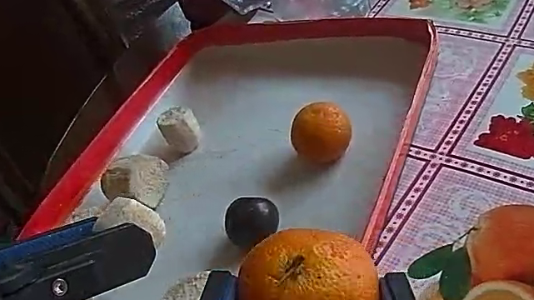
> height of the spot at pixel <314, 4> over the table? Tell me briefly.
Its height is 2.6 centimeters.
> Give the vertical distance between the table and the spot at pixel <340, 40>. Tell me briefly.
Its height is 1.5 centimeters.
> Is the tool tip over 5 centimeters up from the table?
yes
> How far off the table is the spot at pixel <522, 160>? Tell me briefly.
Its height is 0.0 centimeters.
